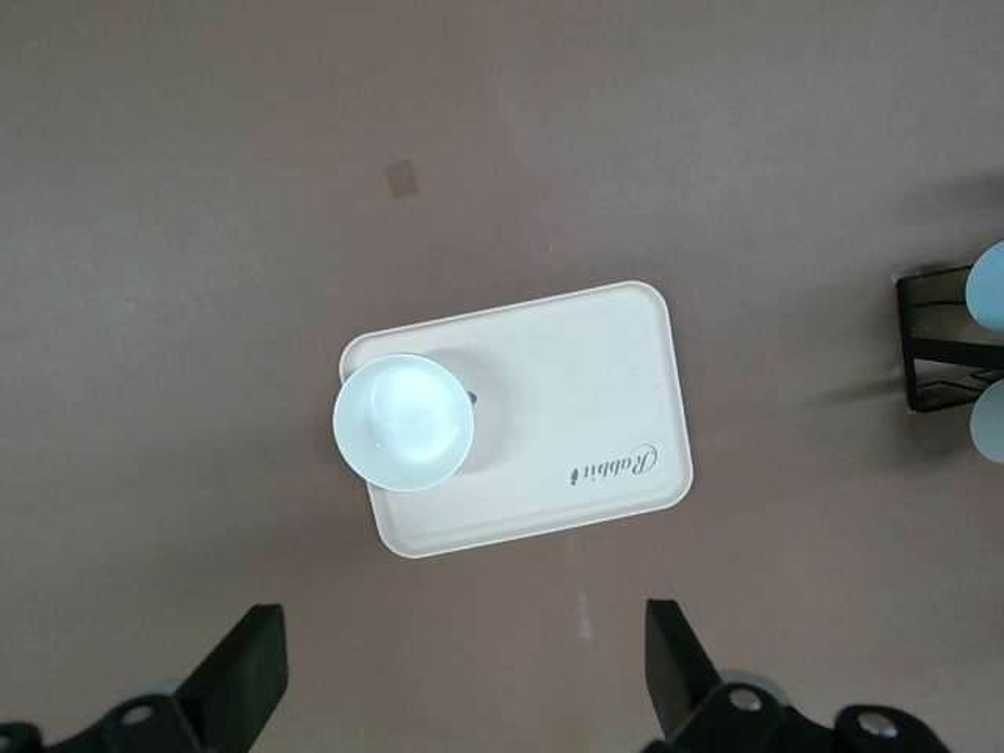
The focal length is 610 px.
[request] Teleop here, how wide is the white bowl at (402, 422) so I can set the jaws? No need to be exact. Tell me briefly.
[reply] Best guess: 119 millimeters.
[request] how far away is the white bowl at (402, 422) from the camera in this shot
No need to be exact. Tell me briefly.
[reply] Estimated at 557 millimeters.
